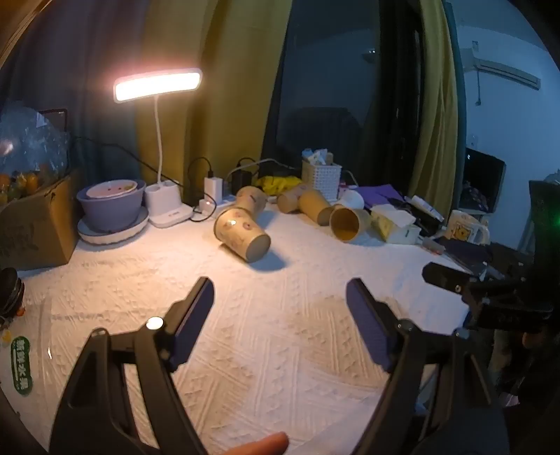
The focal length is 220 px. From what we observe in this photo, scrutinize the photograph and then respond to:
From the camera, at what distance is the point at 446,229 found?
1.553 ft

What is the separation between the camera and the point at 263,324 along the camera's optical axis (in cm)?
23.0

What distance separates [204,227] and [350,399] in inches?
15.98

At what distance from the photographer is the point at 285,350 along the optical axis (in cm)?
19.9

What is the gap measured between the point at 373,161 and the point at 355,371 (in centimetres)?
131.1

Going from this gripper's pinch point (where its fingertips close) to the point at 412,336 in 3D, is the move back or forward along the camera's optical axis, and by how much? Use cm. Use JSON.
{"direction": "back", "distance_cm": 6.8}

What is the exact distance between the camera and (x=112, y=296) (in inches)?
8.38

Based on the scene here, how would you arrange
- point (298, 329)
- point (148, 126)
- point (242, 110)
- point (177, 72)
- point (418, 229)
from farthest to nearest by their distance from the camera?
point (242, 110) > point (418, 229) > point (148, 126) > point (177, 72) > point (298, 329)

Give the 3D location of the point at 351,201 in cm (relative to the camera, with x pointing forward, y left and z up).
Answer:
(50.9, -18.1, 6.4)

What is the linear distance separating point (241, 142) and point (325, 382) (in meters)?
0.550

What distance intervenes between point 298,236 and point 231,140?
30.2cm

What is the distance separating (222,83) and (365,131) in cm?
92.7

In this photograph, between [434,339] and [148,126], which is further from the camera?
[148,126]

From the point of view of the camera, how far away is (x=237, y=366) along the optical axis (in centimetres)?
17.4

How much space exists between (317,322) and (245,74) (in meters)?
0.548

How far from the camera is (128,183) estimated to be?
391 millimetres

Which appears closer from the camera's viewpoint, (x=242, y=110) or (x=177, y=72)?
(x=177, y=72)

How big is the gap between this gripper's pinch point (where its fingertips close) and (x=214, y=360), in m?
0.125

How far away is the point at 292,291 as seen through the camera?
289 mm

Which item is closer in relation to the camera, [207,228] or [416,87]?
[207,228]

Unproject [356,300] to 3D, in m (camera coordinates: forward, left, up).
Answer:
(0.099, -0.039, -0.037)

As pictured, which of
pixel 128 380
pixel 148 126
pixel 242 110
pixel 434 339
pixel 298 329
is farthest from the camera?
pixel 242 110

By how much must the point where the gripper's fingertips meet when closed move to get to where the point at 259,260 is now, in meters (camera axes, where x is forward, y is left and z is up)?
(0.221, 0.032, -0.022)

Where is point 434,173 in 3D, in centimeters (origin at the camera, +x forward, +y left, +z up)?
(98.9, -91.5, 31.2)

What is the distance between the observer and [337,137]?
895mm

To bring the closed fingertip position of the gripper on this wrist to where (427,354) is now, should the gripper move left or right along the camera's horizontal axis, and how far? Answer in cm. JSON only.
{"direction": "right", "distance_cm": 5.5}

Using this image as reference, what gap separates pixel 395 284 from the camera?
31.2 cm
